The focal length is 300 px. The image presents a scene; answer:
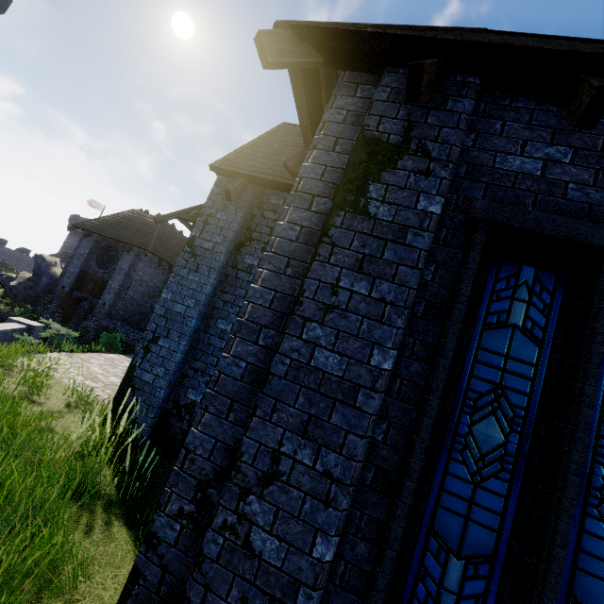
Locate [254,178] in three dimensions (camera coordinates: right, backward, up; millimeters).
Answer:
(-1009, -6395, 2608)

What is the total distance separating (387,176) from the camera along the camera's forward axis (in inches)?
115

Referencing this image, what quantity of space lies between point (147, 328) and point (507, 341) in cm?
622

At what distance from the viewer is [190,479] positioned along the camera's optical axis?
2.74 meters

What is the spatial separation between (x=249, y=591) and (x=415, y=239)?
3.13 metres

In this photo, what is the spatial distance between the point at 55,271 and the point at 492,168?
2849 cm

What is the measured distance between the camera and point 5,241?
46.6 meters

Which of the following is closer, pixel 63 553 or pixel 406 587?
pixel 406 587

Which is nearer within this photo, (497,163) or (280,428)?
(280,428)

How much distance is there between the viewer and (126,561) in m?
3.24

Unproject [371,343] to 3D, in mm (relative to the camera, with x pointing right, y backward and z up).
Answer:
(592, -2576, -350)

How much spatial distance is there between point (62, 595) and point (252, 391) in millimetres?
2458

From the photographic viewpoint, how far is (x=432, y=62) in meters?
2.71

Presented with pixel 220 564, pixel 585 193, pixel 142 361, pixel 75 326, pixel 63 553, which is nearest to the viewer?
pixel 220 564

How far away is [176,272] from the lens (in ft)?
21.4

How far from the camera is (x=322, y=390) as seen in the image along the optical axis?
255 centimetres

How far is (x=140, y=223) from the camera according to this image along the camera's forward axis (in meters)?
23.2

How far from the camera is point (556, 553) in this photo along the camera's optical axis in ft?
6.94

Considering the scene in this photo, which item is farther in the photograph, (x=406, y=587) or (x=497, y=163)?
(x=497, y=163)

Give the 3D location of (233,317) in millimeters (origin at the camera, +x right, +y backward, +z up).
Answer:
(-1424, -6285, -324)

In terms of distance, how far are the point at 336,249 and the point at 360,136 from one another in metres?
1.28

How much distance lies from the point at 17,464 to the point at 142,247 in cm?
1976

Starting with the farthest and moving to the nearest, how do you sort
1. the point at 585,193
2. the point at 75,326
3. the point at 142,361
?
the point at 75,326
the point at 142,361
the point at 585,193
